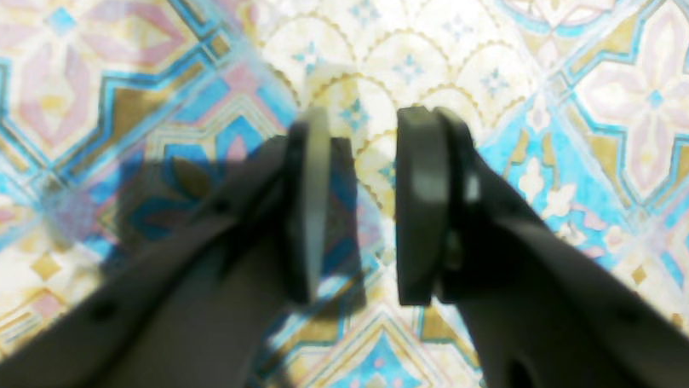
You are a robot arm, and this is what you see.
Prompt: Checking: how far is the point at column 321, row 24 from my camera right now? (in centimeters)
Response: approx. 17.5 centimeters

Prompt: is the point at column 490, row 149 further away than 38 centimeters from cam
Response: no

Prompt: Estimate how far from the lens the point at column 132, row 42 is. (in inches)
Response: approx. 6.5 inches

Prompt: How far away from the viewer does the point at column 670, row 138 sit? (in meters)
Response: approx. 0.206 meters

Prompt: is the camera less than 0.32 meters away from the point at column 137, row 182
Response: yes

